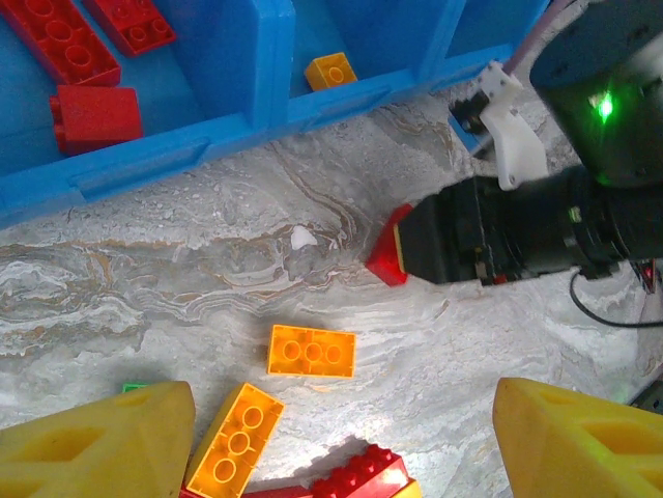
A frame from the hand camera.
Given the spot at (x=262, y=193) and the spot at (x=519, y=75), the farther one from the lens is the spot at (x=519, y=75).
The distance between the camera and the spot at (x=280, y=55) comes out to 21.2 cm.
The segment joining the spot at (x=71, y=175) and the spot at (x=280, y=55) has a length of 11.9 cm.
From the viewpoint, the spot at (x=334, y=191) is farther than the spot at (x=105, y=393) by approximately 10.3 cm.
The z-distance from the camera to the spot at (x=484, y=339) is 38.9 cm.
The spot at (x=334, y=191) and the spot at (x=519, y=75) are 31.5 cm apart.
